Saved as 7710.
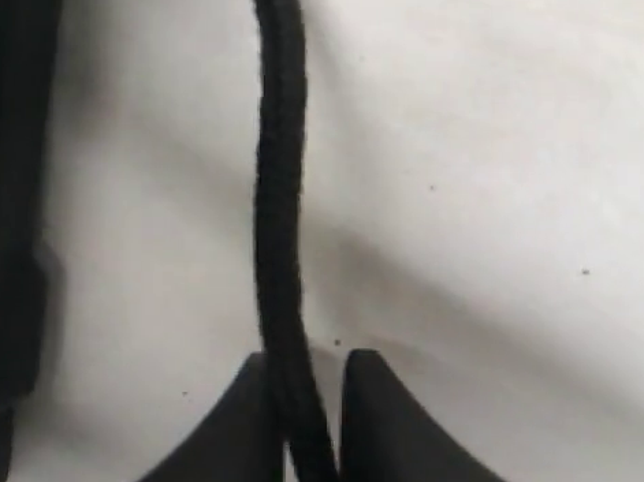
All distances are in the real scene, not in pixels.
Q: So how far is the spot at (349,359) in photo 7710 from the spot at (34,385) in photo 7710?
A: Roughly 7.3 centimetres.
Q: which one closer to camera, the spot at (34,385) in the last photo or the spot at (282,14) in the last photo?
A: The spot at (282,14) in the last photo.
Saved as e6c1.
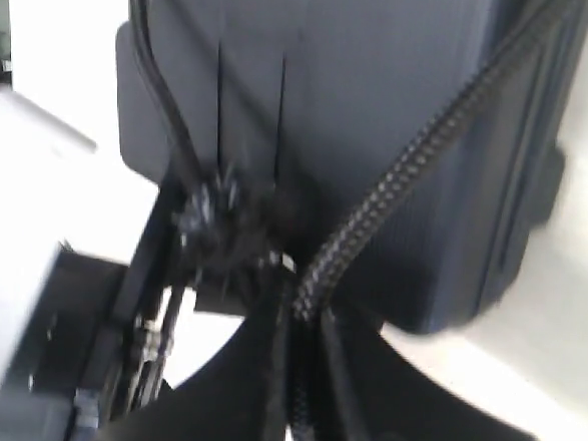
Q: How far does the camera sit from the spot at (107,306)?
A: Roughly 15.6 centimetres.
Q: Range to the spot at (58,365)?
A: Roughly 14.6 centimetres.
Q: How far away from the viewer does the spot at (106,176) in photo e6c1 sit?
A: Roughly 45.0 centimetres.
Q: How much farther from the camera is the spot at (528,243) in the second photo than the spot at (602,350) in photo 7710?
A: 4.7 centimetres.
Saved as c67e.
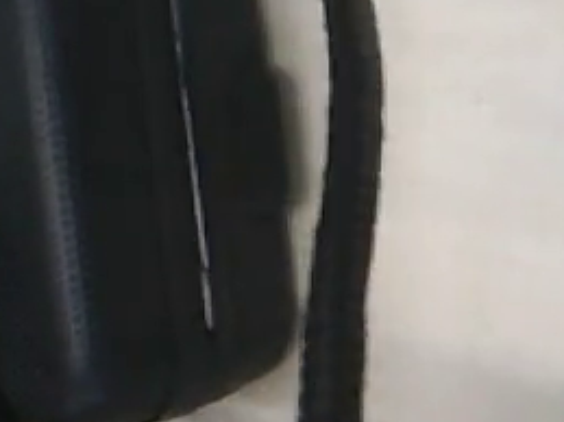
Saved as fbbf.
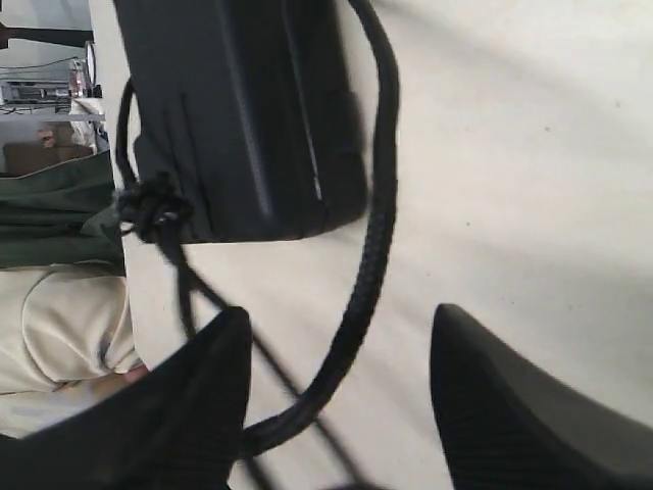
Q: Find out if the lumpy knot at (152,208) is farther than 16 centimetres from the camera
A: Yes.
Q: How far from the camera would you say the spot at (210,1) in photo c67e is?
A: Roughly 19.8 centimetres.
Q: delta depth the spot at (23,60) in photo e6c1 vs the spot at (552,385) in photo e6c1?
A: Roughly 39.0 centimetres.
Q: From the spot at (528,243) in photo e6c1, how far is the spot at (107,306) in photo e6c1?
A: Roughly 14.3 centimetres.
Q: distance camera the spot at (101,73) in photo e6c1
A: Roughly 41.3 centimetres.
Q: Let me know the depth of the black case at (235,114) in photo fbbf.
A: Roughly 22.1 centimetres.
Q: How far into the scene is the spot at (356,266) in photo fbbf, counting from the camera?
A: Roughly 26.4 centimetres.
